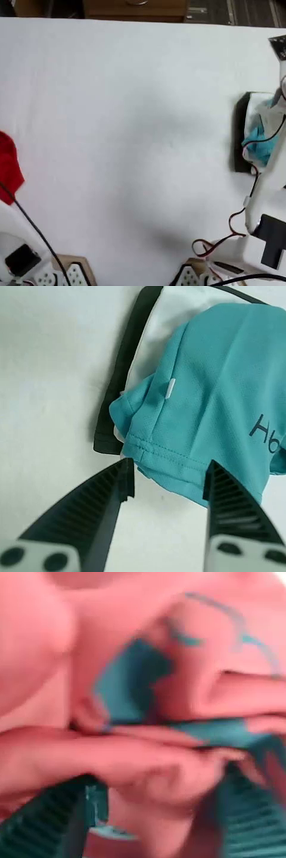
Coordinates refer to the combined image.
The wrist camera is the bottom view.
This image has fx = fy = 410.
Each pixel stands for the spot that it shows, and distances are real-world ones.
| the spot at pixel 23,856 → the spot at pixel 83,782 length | 3.1 cm |
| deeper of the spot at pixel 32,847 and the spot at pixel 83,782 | the spot at pixel 83,782 |
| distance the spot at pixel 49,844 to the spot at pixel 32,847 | 0.4 cm |
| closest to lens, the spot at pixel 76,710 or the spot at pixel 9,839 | the spot at pixel 9,839 |
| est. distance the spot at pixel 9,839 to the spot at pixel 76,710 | 4.2 cm |
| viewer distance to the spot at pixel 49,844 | 9.0 cm |
